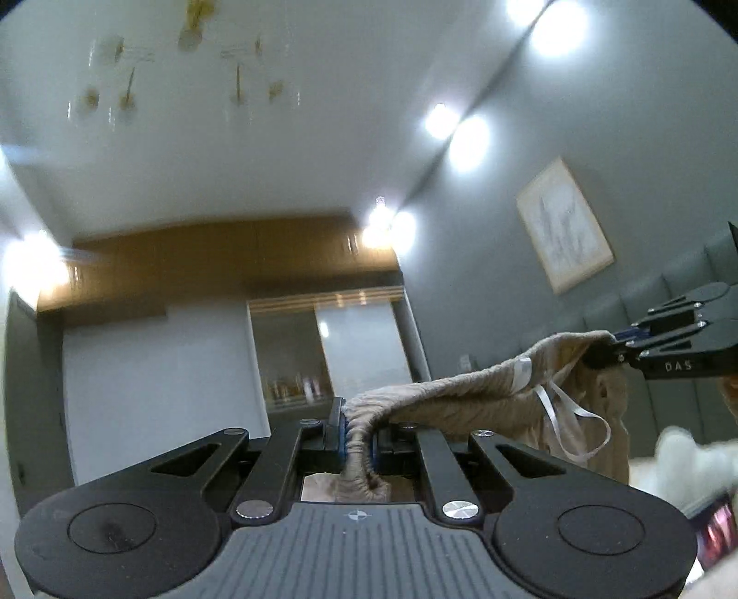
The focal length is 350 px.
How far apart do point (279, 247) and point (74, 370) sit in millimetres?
1925

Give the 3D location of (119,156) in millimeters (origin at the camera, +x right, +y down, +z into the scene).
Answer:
(-1329, -972, 1411)

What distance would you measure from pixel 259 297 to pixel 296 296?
274 mm

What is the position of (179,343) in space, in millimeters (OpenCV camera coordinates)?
(-1355, 92, 2383)

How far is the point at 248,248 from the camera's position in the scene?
2.268 metres

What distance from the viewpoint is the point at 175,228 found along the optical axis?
7.081 feet

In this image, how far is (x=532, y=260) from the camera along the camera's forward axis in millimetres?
1418

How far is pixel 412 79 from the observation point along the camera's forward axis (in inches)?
55.21

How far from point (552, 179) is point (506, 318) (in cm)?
72.0

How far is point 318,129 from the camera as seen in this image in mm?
1683

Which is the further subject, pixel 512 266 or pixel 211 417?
pixel 211 417

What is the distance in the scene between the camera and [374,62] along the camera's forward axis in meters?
1.287

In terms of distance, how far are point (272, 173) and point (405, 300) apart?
1280 millimetres

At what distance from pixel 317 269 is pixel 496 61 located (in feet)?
5.783

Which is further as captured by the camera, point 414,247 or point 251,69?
point 414,247

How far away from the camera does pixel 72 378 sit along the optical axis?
2.006 meters

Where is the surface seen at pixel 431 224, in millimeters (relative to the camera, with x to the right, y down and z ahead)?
(468, -692, 2137)

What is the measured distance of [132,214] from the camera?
187.5cm

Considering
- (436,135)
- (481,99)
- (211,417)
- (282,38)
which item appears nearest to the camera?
(282,38)

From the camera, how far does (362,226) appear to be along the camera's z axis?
2596 millimetres

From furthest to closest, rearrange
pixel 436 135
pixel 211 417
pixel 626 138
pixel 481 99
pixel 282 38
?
pixel 211 417
pixel 436 135
pixel 481 99
pixel 282 38
pixel 626 138

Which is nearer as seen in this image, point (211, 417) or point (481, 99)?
point (481, 99)

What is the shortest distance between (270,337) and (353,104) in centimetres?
155.6
